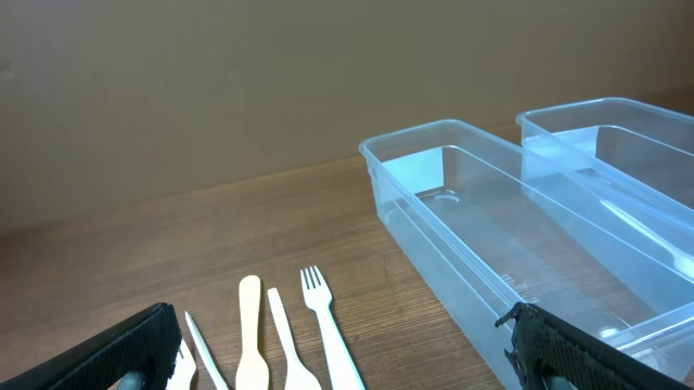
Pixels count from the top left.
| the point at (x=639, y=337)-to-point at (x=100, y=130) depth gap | 0.36 metres |
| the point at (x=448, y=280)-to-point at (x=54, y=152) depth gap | 0.26 metres |
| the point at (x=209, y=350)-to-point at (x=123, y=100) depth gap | 0.21 metres |
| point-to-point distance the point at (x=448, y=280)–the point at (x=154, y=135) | 0.50 metres |
